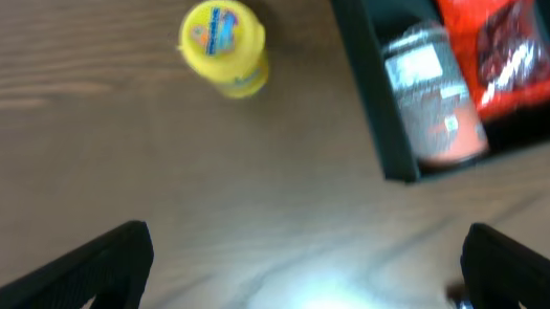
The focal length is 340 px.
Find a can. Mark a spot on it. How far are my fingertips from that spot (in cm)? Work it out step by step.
Where the fingertips would meet: at (300, 240), depth ~ 9.5 cm
Can: at (434, 100), depth ~ 25.2 cm
Forward = object depth - fingertip depth = 25.2 - 9.5 = 15.7 cm
Right of the fingertips ~ 9.8 cm
Down from the fingertips ~ -4.9 cm
Distance = sqrt(forward**2 + right**2 + down**2) = sqrt(15.7**2 + 9.8**2 + (-4.9)**2) = 19.1 cm
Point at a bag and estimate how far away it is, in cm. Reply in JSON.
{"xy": [503, 21], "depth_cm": 27.9}
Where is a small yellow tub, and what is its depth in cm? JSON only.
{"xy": [223, 47], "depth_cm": 23.1}
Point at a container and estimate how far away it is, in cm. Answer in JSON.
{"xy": [364, 79], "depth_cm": 29.7}
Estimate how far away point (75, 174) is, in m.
0.30
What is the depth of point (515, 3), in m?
0.28
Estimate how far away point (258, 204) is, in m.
0.30
